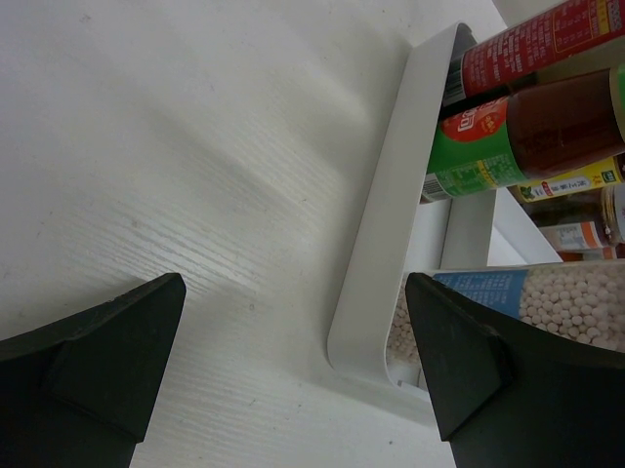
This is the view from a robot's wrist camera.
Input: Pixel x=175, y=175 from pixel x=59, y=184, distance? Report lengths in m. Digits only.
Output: 0.046
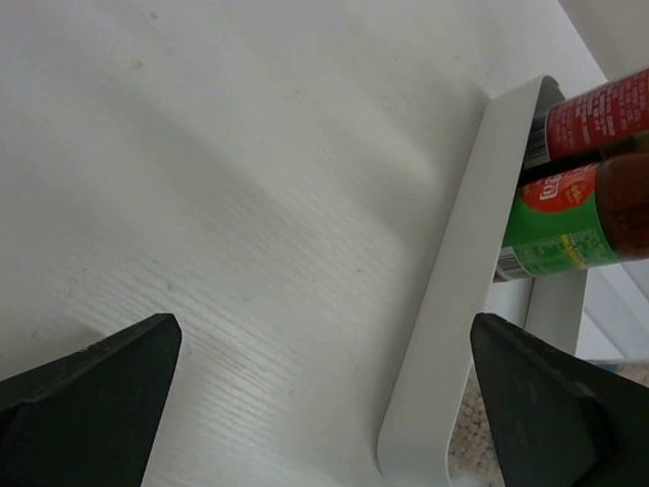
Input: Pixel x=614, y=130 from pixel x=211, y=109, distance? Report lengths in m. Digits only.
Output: 0.209
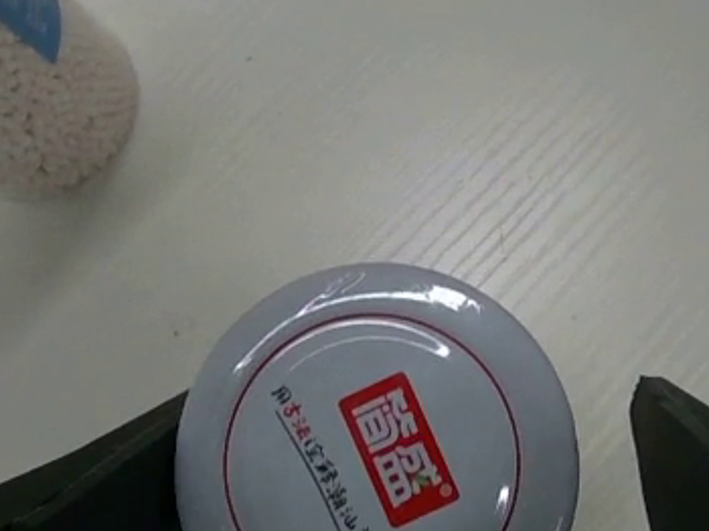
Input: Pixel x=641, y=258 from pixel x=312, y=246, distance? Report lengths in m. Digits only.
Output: 0.090
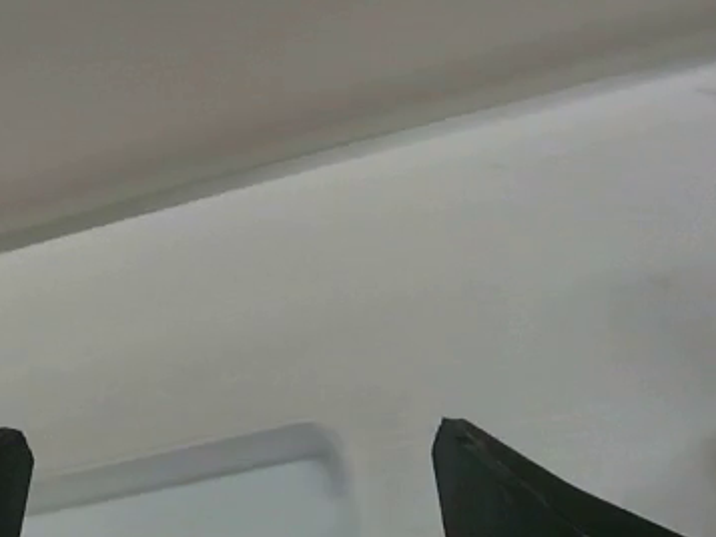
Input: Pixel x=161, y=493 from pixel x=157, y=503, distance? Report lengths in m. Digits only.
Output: 0.005
